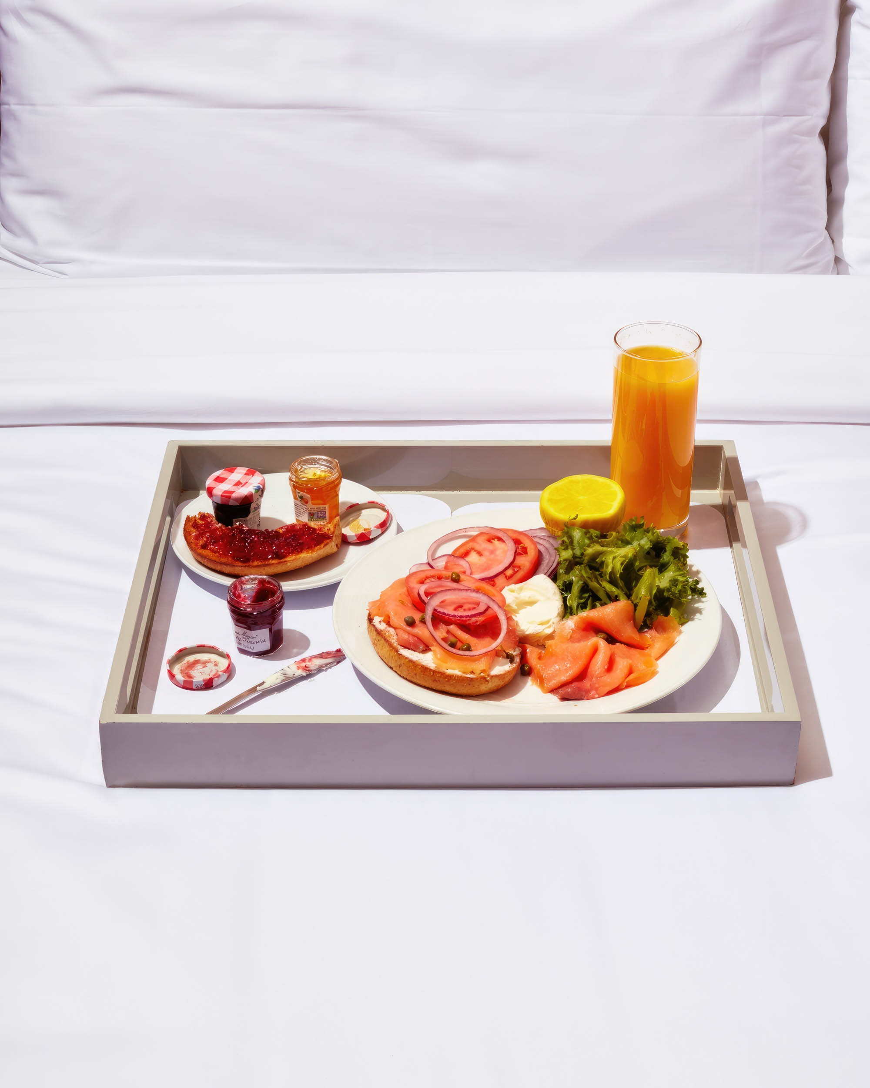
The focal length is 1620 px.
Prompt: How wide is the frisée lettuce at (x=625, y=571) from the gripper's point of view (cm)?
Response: 10.5

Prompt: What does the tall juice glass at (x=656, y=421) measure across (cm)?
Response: 6.3

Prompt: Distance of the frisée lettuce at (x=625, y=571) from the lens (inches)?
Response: 47.1

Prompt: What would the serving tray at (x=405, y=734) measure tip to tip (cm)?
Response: 45.1

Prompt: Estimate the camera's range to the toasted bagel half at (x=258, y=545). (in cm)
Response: 126.5

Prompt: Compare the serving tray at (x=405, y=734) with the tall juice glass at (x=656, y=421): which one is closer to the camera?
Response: serving tray

